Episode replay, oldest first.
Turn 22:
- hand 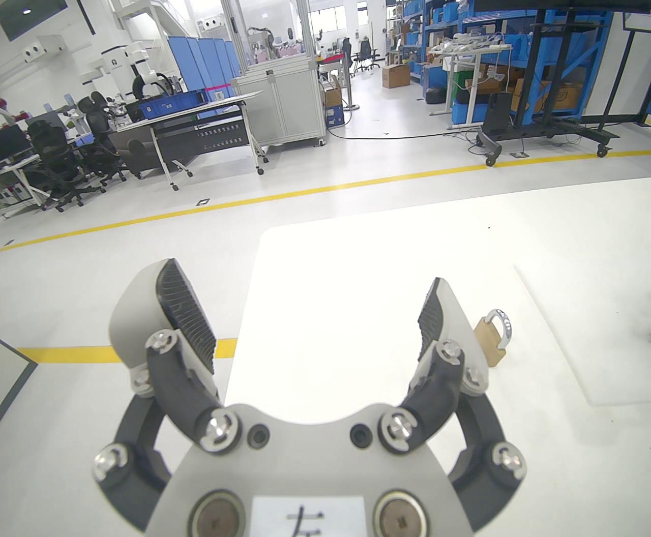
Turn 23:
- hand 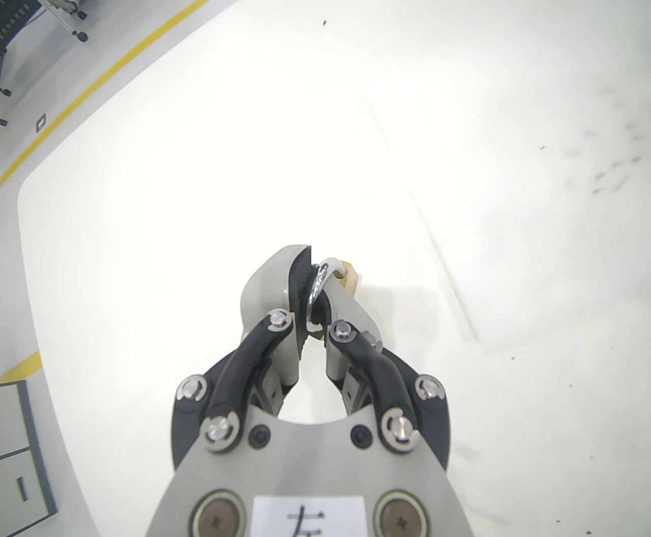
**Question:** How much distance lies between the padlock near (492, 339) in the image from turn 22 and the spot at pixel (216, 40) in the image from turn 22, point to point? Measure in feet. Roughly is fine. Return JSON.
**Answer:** {"answer_ft": 24}

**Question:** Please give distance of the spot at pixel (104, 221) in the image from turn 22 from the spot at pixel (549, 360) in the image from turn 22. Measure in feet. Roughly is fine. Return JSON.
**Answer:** {"answer_ft": 12}

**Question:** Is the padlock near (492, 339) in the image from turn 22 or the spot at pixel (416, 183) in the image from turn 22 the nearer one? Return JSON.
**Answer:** {"answer": "padlock near (492, 339) in the image from turn 22"}

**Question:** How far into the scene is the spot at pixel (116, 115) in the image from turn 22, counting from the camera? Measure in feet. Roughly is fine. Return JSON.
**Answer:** {"answer_ft": 10}

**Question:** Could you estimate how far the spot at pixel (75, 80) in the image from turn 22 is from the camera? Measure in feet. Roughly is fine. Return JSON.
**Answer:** {"answer_ft": 12}

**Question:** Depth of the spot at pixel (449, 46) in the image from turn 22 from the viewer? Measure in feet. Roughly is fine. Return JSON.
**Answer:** {"answer_ft": 8}

